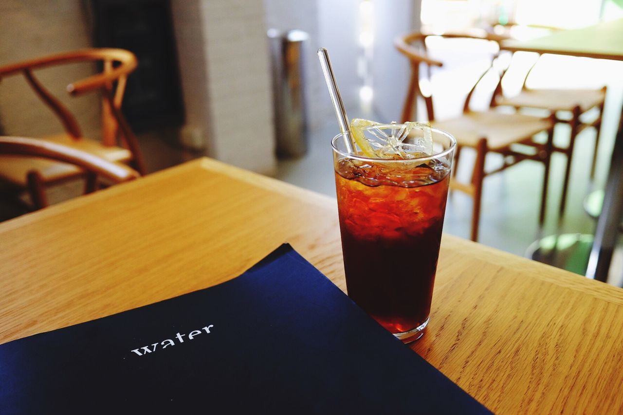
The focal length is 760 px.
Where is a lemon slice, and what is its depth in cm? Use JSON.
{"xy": [361, 137], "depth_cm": 55.3}
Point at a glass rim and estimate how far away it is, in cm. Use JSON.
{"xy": [397, 160], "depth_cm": 50.3}
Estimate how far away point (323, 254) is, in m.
0.671
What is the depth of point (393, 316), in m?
0.548
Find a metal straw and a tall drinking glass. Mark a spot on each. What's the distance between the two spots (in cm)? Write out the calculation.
Metal straw: pixel (336, 99), depth ≈ 56.0 cm
Tall drinking glass: pixel (393, 230), depth ≈ 52.6 cm
Difference across the image ≈ 10.3 cm
Depth difference = 56.0 − 52.6 = 3.4 cm
Distance = √(difference across the image² + depth difference²) = √(10.3² + 3.4²) = 10.8 cm
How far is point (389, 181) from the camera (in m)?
0.515
